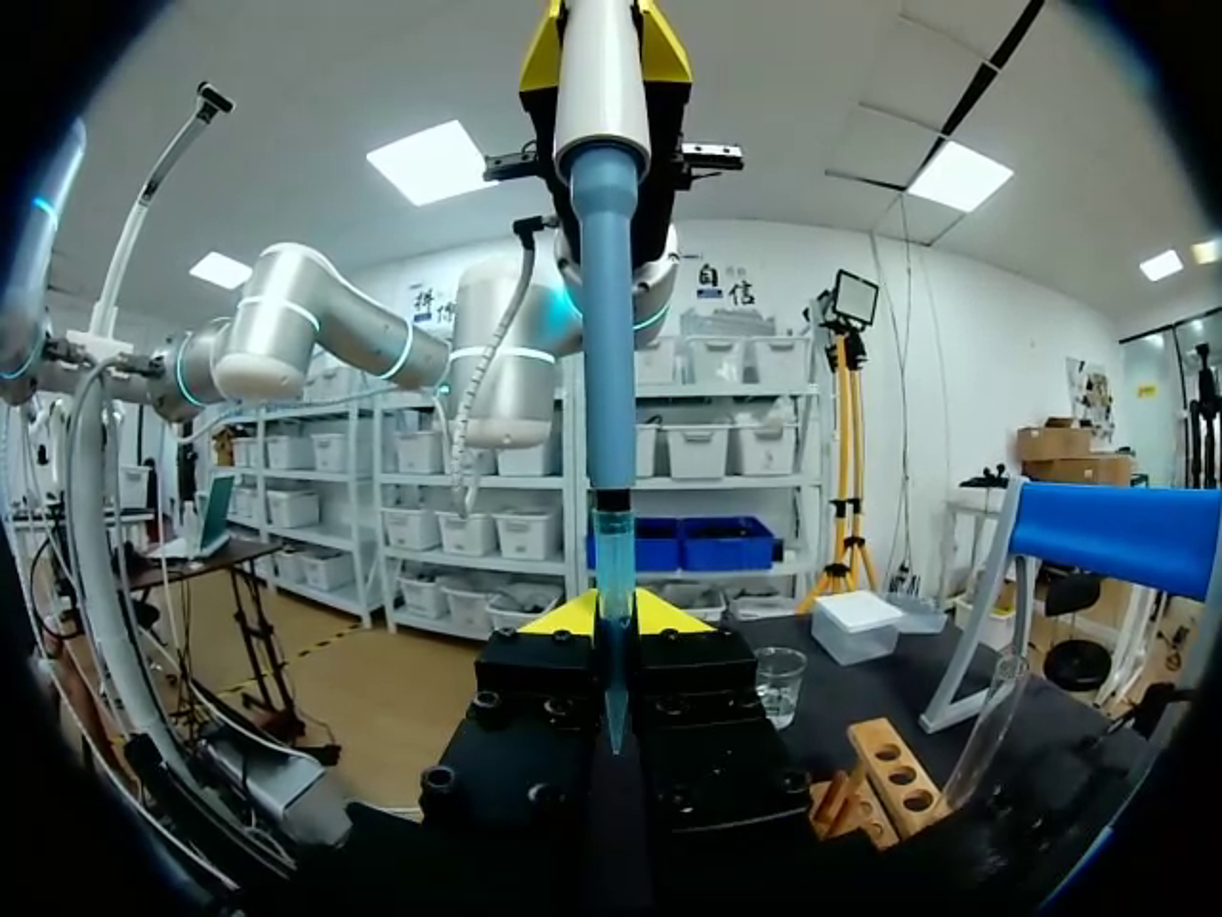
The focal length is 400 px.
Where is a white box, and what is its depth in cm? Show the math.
Position in the image: (697, 447)
Edges: (669, 451), (726, 451)
Apparent size = 726 − 669 = 57 px
True size ≈ 25.0 cm
Depth = focal length × true size / apparent size = 400 × 25.0 / 57 = 175.4 cm
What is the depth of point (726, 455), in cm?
185.7
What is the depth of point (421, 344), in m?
0.557
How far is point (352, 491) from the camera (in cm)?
198.7
